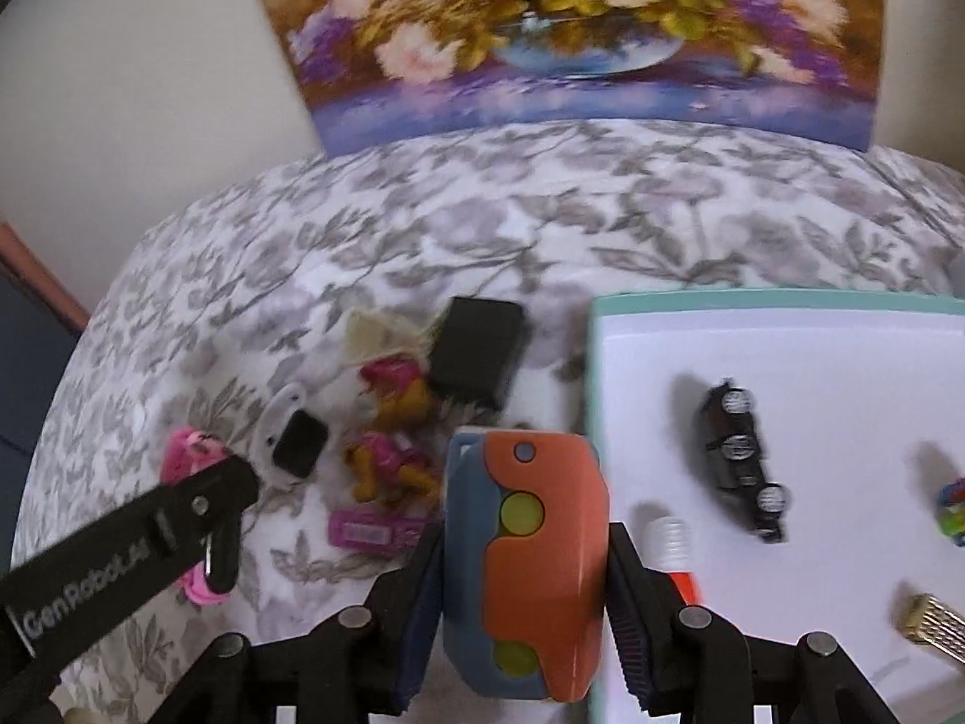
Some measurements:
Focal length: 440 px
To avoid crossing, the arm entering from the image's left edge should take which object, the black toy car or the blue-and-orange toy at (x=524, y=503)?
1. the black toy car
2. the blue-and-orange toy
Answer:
2
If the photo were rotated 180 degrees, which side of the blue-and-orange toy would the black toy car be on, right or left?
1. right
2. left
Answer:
2
